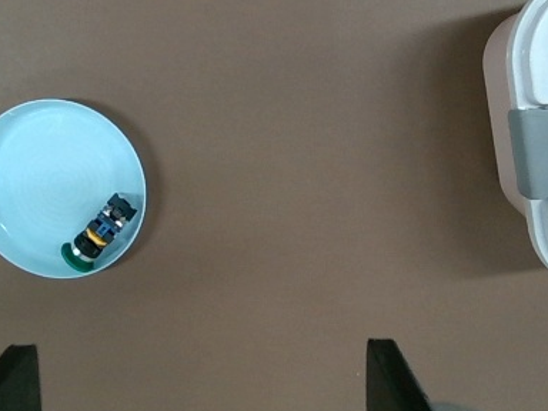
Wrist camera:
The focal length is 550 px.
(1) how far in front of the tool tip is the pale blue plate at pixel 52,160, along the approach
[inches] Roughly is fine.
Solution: 16 inches along the approach axis.
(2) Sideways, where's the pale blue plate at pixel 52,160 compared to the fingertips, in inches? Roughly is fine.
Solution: About 7 inches to the left, I think.
